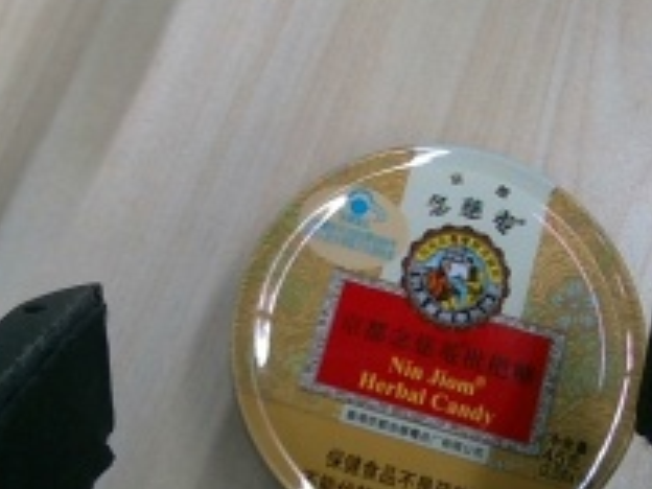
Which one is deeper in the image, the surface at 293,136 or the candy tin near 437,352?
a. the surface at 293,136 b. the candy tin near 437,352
a
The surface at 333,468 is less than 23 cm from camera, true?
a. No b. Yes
b
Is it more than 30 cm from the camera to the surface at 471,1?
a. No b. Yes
a
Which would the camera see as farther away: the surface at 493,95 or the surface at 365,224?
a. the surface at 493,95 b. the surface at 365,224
a
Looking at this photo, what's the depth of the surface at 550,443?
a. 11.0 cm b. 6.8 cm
a
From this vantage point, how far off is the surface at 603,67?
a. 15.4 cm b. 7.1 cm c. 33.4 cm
a
